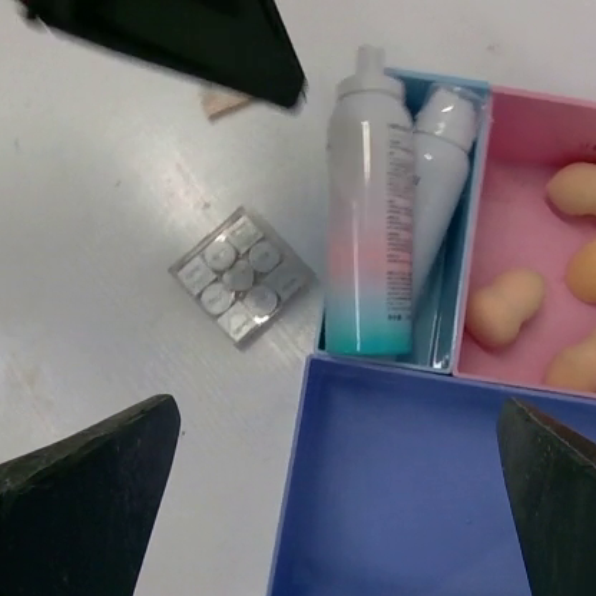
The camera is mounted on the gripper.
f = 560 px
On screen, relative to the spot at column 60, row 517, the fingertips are higher.
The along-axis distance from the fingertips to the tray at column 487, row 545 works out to 0.047 meters.
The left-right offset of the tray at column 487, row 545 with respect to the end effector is 0.088 meters to the right.
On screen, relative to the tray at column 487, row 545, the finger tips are higher.
